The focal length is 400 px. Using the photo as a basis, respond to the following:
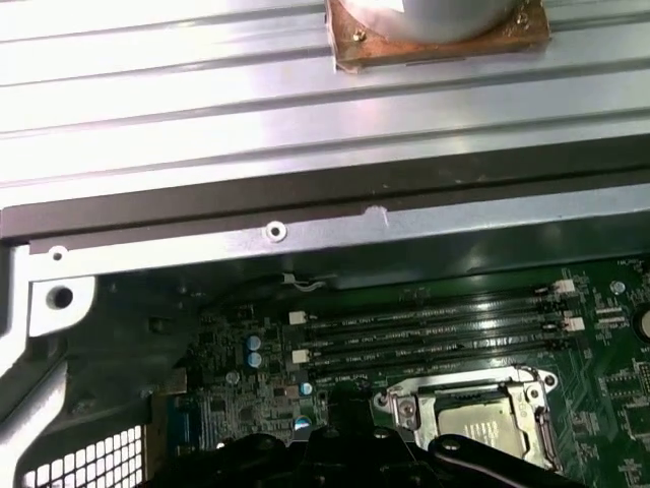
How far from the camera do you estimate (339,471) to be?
102mm

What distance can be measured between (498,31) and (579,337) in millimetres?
223

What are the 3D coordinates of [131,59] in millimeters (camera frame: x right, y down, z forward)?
(-143, -141, 295)

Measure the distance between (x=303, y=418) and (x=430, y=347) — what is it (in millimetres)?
82

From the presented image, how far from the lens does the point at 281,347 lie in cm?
23.4

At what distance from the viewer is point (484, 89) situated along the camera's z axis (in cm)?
29.2

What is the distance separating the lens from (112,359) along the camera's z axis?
126mm

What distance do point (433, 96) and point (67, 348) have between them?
0.906 ft

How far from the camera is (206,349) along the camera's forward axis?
0.770 ft

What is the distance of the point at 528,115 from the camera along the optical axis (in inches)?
11.19

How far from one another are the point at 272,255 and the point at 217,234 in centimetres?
1.3

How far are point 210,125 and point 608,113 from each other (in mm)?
282

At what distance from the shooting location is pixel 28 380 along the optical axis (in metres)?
0.093

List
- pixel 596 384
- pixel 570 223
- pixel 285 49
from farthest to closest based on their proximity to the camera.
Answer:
pixel 285 49 > pixel 596 384 > pixel 570 223

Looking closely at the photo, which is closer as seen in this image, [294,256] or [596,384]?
[294,256]

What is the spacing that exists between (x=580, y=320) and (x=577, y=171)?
15.6 cm

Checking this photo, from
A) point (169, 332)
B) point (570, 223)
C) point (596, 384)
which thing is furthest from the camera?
point (596, 384)

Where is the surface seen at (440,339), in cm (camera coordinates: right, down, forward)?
(6.7, 5.2, 23.2)

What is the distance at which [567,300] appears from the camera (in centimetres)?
21.9

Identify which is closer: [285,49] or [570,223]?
[570,223]

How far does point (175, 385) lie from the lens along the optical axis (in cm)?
20.6

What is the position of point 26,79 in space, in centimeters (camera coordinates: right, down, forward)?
(-21.6, -12.4, 29.0)
